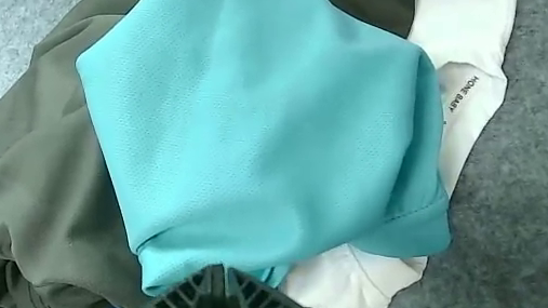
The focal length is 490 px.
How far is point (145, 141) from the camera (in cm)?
20.5
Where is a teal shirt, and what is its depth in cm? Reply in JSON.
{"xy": [268, 124], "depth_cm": 19.8}
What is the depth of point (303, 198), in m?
0.19
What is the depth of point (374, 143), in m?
0.20
